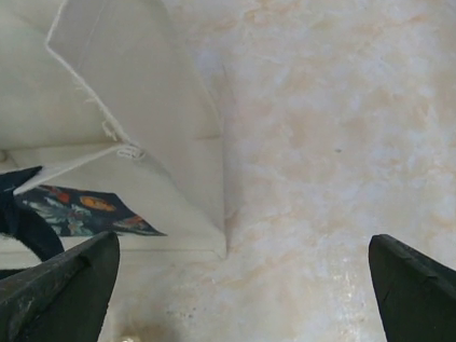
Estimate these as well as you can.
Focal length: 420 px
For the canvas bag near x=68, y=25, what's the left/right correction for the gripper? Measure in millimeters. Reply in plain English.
The arm's lateral step to align the jaws with the canvas bag near x=68, y=25 is 82 millimeters left.
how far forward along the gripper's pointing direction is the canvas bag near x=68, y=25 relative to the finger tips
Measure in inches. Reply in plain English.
The forward distance from the fingertips along the tool axis to the canvas bag near x=68, y=25 is 3.9 inches.
